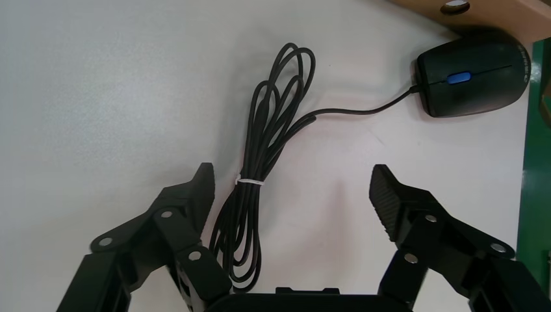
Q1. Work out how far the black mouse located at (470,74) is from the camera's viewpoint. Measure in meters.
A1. About 0.201 meters from the camera.

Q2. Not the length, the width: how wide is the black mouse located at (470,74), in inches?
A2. I'd say 2.2 inches.

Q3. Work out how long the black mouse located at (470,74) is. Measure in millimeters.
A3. Approximately 81 millimeters.

